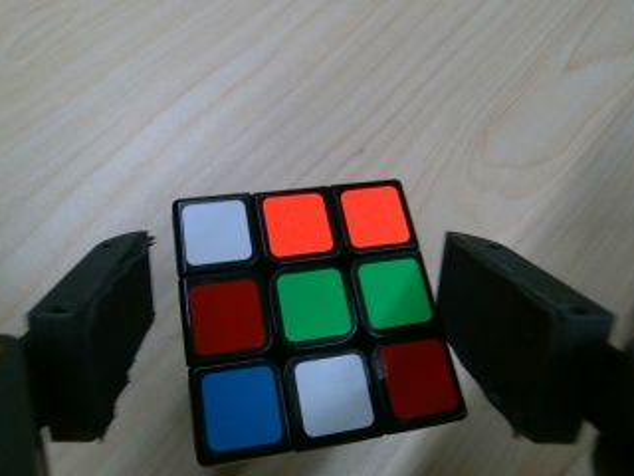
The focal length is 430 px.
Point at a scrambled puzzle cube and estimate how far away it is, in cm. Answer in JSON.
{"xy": [316, 316], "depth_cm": 9.3}
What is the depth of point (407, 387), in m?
0.089
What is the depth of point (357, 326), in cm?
9.3
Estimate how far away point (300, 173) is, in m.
0.169
